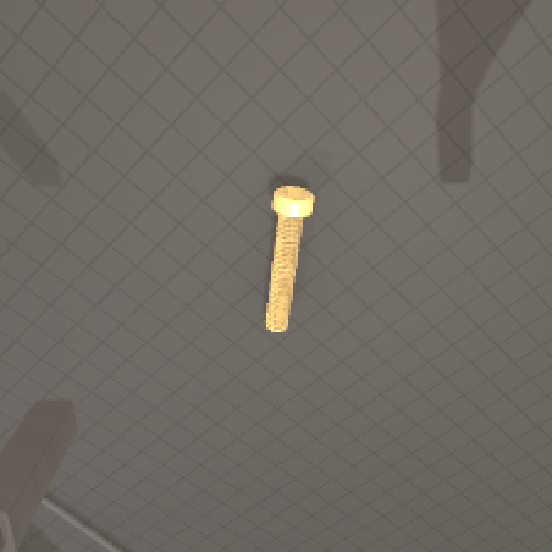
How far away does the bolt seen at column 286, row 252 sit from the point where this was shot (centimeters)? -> 18.7 cm
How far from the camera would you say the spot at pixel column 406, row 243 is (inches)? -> 7.7 in
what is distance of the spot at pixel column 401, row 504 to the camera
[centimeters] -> 26.1 cm
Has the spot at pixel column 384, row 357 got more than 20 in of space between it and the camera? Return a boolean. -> false
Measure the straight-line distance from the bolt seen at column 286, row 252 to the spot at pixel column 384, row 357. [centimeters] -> 6.3 cm
